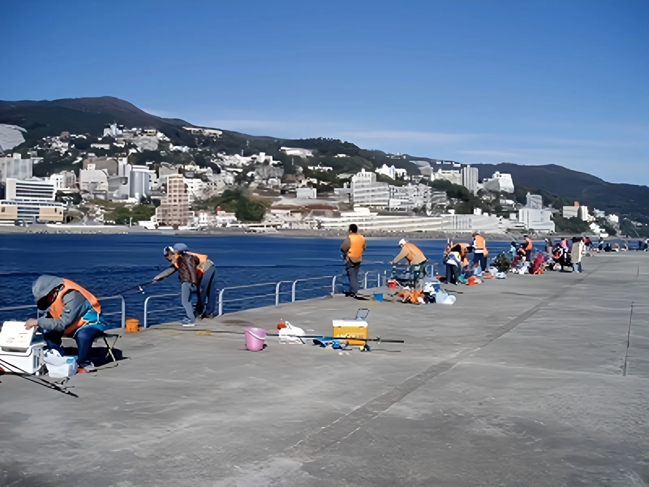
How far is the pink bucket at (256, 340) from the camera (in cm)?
1017.2
